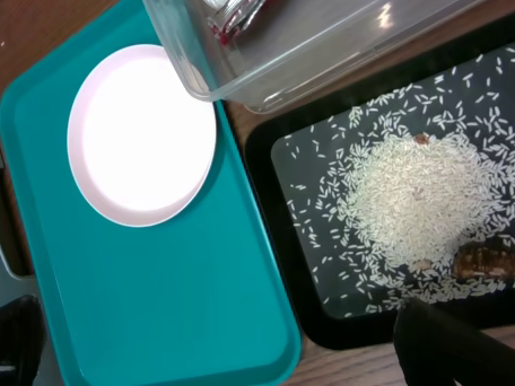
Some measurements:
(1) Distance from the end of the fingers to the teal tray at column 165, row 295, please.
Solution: About 30.9 centimetres
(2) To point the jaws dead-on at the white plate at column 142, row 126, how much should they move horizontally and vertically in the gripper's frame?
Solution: 8.2 centimetres left and 3.9 centimetres down
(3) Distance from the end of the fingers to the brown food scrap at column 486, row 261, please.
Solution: About 24.8 centimetres
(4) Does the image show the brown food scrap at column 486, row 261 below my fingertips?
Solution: No
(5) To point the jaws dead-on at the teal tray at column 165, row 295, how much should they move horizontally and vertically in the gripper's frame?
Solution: 5.7 centimetres left and 19.9 centimetres down
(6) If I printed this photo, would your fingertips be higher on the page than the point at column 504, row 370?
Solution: Yes
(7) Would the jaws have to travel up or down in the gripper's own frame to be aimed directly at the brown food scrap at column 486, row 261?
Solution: Down
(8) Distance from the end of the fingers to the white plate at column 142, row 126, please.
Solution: About 32.3 centimetres
